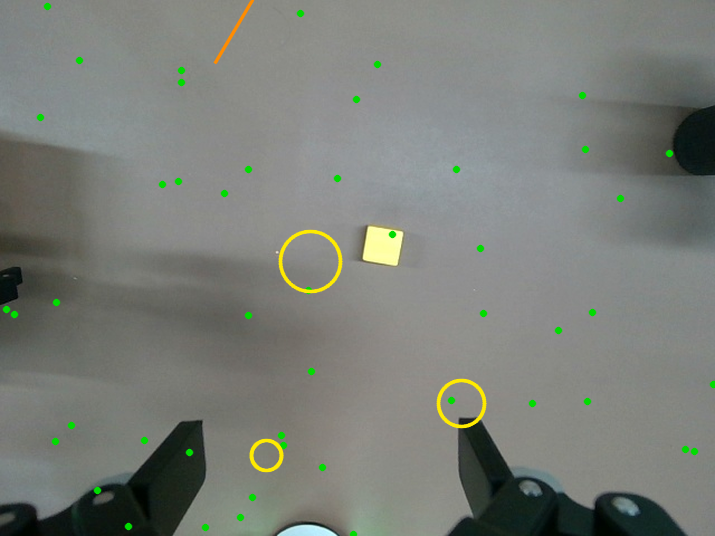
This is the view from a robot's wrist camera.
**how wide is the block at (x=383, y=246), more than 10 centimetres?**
nope

